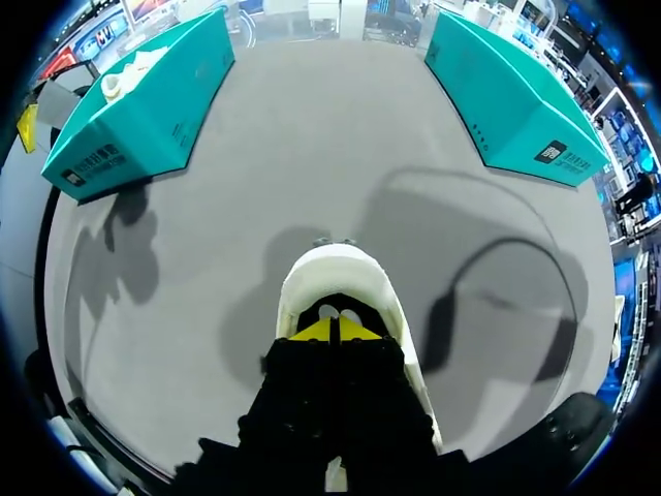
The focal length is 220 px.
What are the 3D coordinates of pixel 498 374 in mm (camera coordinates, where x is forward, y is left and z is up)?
(168, -194, -162)

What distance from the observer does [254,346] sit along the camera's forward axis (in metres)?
0.177

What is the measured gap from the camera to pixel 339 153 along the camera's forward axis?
239mm

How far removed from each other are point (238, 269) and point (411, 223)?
180mm

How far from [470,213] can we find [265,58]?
45.0cm

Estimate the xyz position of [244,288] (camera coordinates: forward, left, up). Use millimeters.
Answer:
(193, 87, -48)

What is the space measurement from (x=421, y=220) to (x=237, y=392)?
0.854ft

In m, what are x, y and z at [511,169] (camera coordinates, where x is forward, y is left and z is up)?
(0.245, -0.273, 0.106)

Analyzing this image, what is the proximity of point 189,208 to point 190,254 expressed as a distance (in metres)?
0.057

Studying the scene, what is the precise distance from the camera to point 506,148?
0.660ft

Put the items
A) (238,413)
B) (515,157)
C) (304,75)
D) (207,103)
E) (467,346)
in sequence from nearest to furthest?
(238,413) < (467,346) < (515,157) < (207,103) < (304,75)

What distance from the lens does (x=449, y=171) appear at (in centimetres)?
23.9

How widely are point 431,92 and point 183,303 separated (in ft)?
1.529

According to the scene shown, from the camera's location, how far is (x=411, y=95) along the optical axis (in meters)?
0.281

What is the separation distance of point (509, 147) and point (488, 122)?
0.156 ft

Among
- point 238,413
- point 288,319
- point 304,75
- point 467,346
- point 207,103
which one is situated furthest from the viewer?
point 304,75

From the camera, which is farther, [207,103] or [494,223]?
[207,103]

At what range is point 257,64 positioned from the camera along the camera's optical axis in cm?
30.1

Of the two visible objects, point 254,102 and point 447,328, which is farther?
point 254,102

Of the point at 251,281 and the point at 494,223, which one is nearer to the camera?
the point at 251,281

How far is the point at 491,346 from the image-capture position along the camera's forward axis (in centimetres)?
17.9

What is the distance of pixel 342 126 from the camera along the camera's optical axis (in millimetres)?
252

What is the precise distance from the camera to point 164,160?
20.4 centimetres
